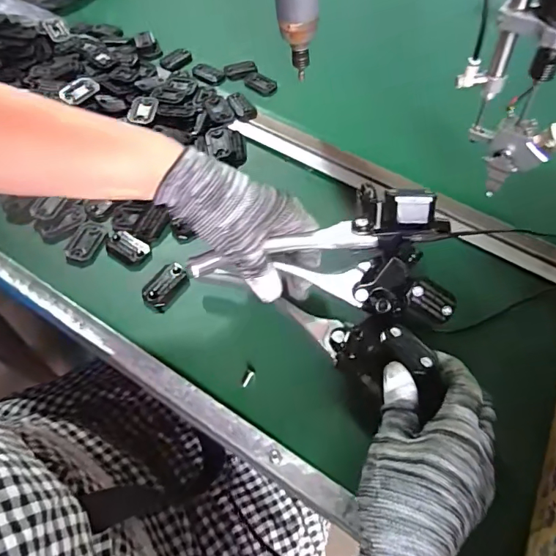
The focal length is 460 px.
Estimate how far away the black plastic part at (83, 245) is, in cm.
43.6
